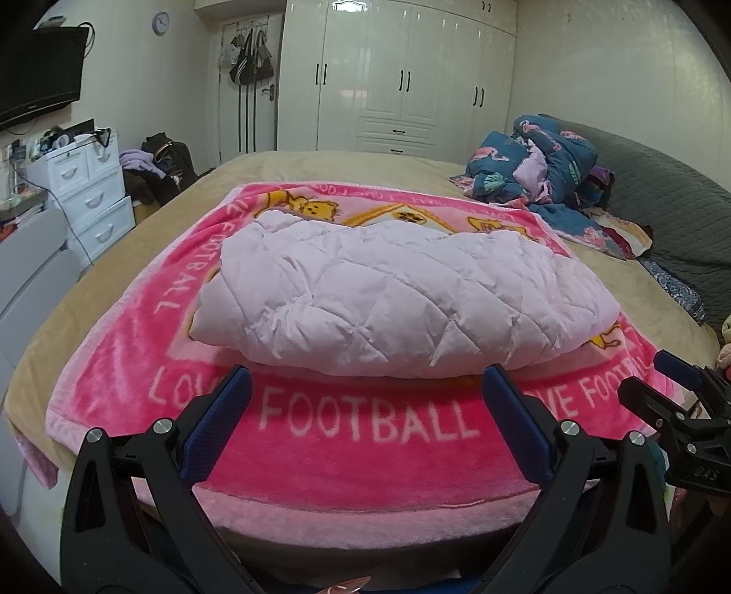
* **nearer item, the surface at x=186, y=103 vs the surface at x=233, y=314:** the surface at x=233, y=314
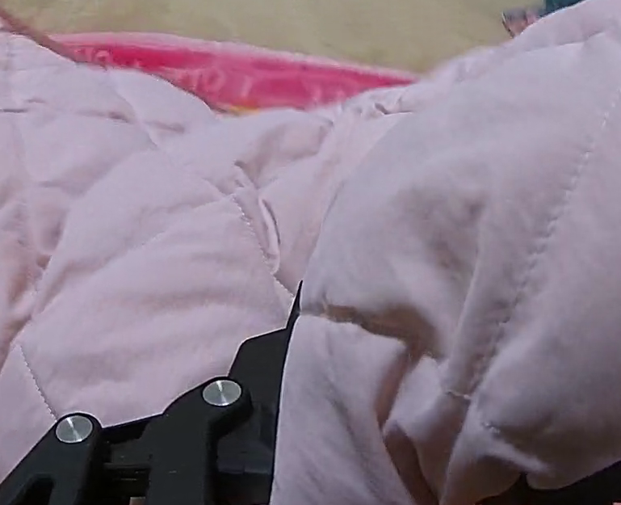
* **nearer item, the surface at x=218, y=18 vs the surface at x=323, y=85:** the surface at x=323, y=85
